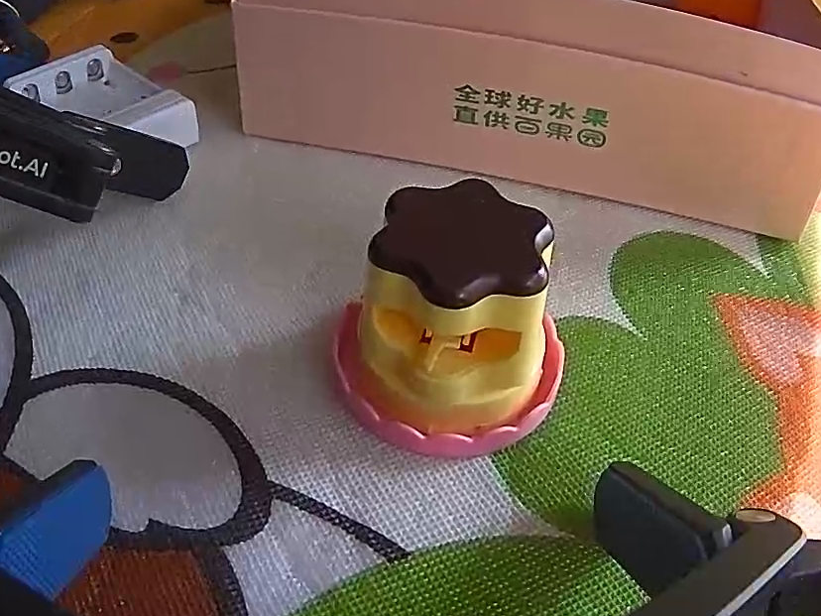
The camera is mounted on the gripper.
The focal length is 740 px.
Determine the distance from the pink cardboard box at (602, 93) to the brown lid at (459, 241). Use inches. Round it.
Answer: 4 in
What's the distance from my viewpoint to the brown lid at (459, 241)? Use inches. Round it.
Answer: 6 in
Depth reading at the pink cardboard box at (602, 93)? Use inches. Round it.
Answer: 8 in
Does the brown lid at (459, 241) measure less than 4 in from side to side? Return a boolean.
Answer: true
